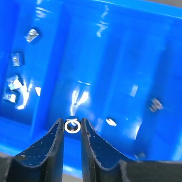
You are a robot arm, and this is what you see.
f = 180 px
**What's the range from the camera to the spot at pixel (107, 154)? (Unit: m)**
0.079

**is the spot at pixel (167, 41) nearer to camera compared to the spot at pixel (91, 1)
(yes/no)**
no

**Who's closer to the camera, the blue tray located at (115, 8) or the spot at pixel (68, 140)?**
blue tray located at (115, 8)

**Range to the spot at pixel (85, 148)? (Unit: m)**
0.087

**distance camera the spot at pixel (60, 90)
(Unit: m)**
0.281

**What's the camera's distance to the spot at pixel (140, 23)? (Unit: m)**
0.226

